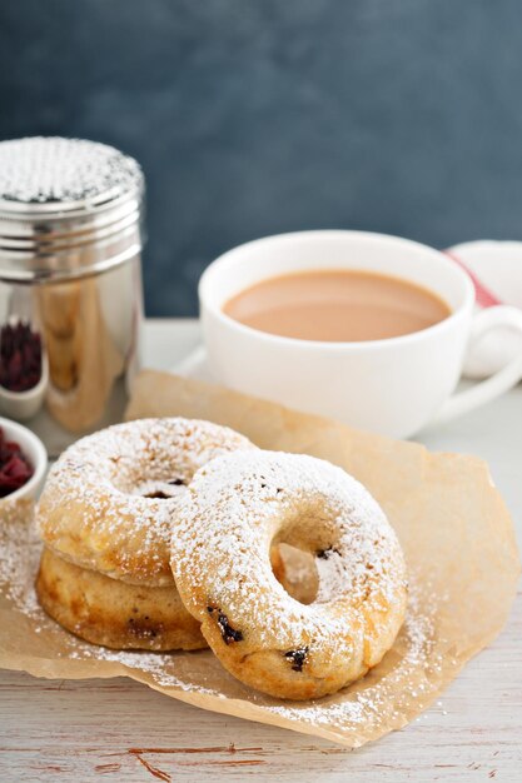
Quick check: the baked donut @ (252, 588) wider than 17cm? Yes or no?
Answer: no
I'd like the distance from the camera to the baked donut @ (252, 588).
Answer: approx. 0.492m
